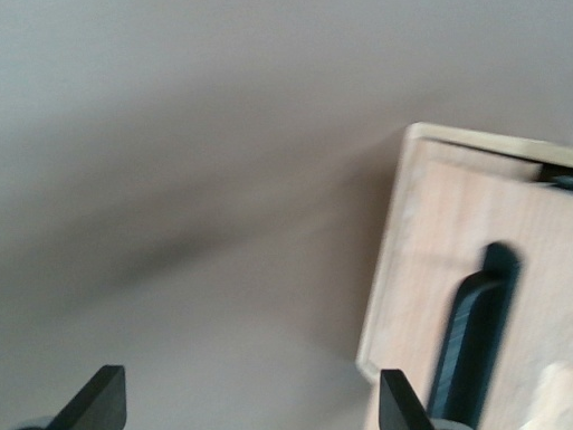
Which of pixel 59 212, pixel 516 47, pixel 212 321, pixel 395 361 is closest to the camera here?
pixel 59 212

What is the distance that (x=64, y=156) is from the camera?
367 millimetres

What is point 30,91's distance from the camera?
0.342 metres

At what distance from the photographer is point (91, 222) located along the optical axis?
39.4cm

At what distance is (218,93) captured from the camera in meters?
0.408

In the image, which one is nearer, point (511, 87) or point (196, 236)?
point (196, 236)

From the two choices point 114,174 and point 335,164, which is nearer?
point 114,174

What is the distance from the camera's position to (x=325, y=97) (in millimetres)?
459

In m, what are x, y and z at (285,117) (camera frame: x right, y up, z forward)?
(-0.001, 0.100, 0.446)

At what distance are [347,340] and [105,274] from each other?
32.9 centimetres

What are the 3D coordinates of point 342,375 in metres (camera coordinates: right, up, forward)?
(0.078, -0.224, 0.605)

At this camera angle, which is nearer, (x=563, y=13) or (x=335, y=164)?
(x=335, y=164)

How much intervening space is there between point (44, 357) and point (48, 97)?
245 mm

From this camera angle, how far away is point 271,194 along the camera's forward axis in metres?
0.466

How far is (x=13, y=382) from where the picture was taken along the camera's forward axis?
1.334ft

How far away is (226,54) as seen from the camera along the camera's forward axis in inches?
15.74

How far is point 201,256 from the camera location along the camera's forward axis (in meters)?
0.453

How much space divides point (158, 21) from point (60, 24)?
0.249ft

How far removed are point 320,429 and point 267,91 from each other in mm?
474

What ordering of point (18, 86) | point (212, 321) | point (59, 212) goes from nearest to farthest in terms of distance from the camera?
point (18, 86) → point (59, 212) → point (212, 321)

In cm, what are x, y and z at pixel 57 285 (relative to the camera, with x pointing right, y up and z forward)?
(-21.3, -6.5, 39.8)

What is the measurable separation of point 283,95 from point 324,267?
212mm

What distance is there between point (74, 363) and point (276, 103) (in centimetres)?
32.9
